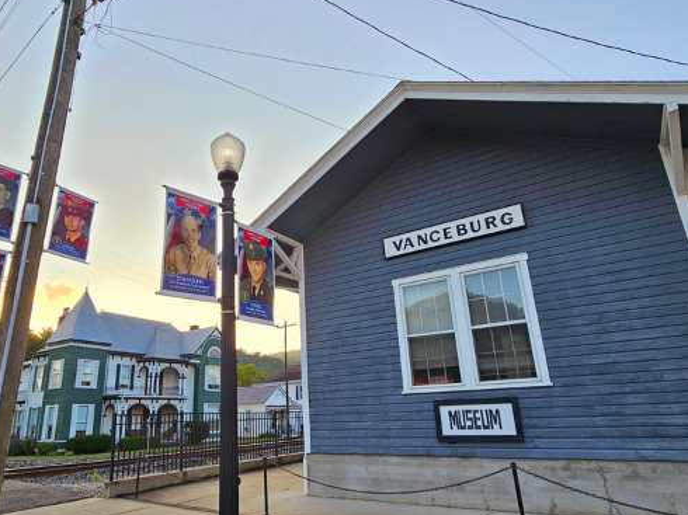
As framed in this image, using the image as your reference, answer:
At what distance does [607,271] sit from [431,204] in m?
3.13

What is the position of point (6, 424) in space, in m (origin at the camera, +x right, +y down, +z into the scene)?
(-4.30, 2.13, 5.45)

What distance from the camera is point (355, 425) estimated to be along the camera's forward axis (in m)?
9.00

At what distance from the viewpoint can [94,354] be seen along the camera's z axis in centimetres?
3319

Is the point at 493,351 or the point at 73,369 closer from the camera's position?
the point at 493,351

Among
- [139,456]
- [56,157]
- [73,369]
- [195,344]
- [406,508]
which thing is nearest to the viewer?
[56,157]

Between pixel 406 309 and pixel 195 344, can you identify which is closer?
pixel 406 309

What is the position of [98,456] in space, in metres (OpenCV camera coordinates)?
(-13.67, 11.10, 24.31)

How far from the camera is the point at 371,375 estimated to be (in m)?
9.02

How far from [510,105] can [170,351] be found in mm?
37427

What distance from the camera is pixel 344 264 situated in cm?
987

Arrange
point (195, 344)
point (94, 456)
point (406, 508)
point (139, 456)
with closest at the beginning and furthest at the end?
point (406, 508) < point (139, 456) < point (94, 456) < point (195, 344)

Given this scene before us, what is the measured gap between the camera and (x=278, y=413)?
15508 millimetres

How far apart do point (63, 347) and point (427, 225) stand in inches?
1297

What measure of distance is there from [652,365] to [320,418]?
5642mm

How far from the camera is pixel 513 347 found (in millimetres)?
7931

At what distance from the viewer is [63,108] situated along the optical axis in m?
6.73

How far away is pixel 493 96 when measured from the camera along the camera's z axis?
8.03 meters

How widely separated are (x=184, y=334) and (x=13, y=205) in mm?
37814

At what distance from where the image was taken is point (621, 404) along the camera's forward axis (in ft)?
23.0

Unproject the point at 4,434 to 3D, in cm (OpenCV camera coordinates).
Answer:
(-430, 225, 543)

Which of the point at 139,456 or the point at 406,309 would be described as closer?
the point at 406,309

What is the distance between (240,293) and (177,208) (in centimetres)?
220
